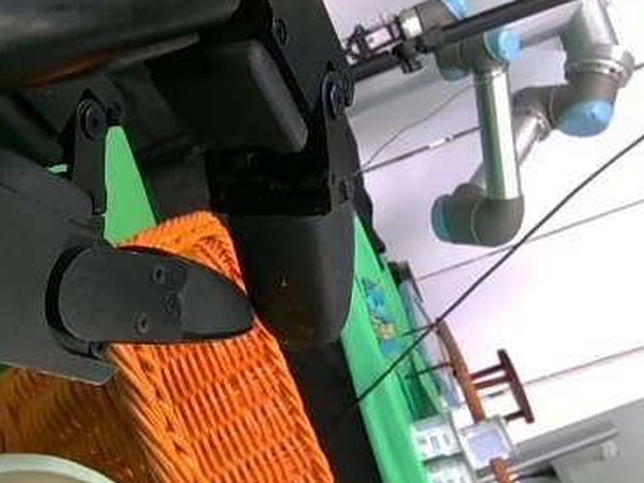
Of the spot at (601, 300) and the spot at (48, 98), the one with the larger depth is the spot at (601, 300).
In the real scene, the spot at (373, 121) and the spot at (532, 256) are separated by 2.0 ft, point to point.
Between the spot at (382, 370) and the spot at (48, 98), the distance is 2.7 ft.
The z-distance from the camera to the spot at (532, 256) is 6.7 ft.
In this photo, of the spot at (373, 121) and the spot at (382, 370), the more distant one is the spot at (373, 121).
